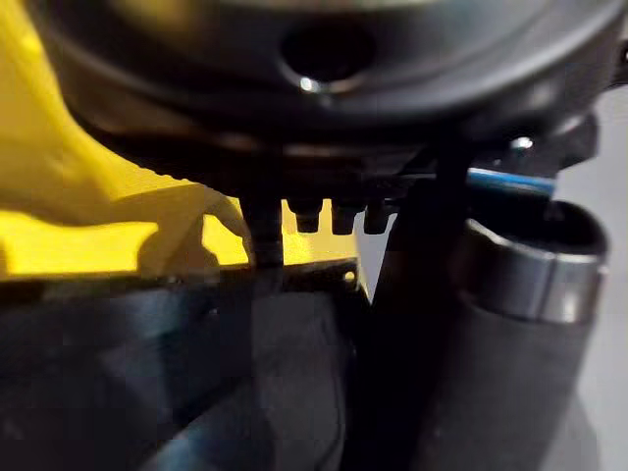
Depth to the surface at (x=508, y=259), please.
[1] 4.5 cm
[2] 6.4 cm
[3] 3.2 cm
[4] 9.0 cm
[1]
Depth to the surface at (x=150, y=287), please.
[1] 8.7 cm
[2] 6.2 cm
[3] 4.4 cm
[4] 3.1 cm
[2]
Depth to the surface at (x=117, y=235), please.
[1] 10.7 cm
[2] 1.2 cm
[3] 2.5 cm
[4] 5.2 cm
[1]
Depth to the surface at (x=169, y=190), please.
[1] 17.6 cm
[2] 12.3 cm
[2]
